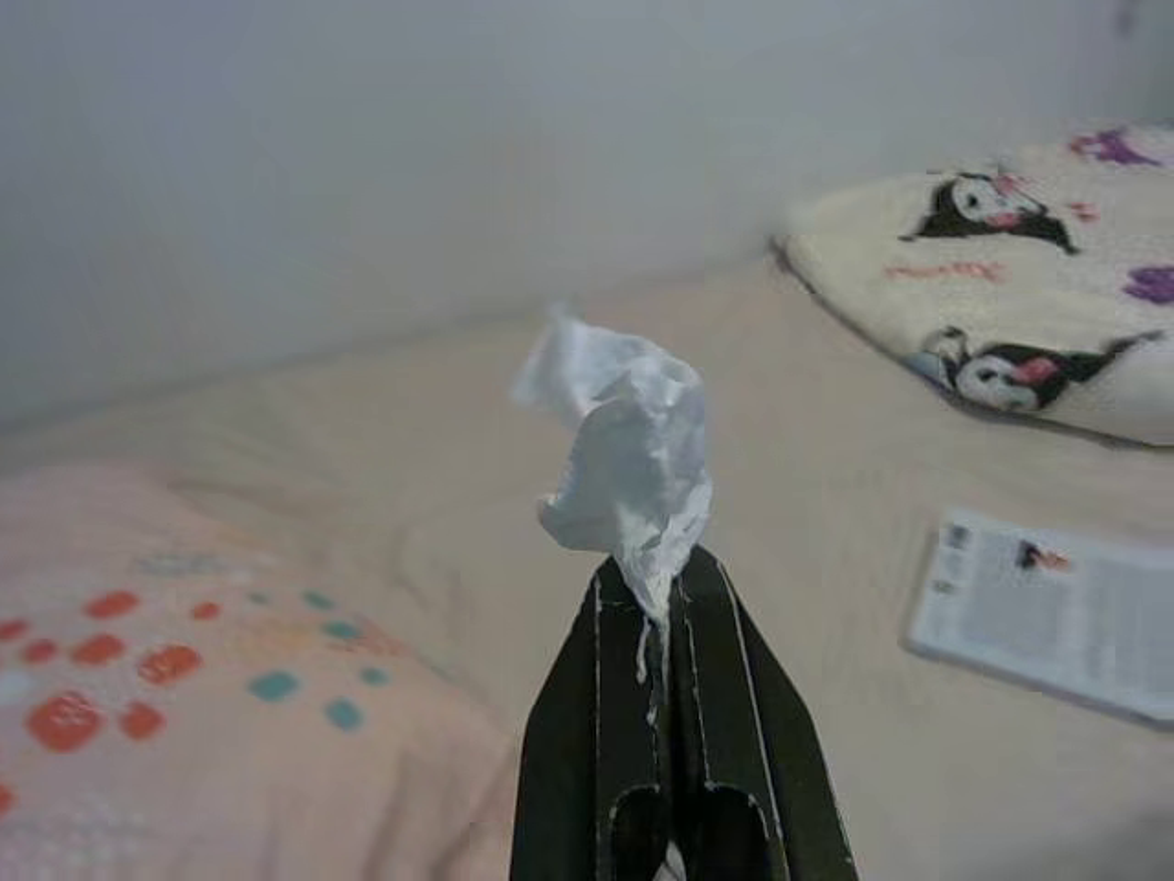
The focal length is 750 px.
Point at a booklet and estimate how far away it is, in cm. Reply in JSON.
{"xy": [1061, 613], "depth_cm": 55.1}
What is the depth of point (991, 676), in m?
0.534
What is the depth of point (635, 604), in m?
0.091
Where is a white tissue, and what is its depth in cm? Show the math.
Pixel: (633, 494)
Edges: (572, 547), (653, 345)
Apparent size = sqrt((653 - 572)**2 + (547 - 345)**2) = 218 px
Actual size ~ 2.9 cm
Depth = focal length * actual size / apparent size = 750 * 2.9 / 218 = 10.0 cm
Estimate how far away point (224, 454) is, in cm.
86.1
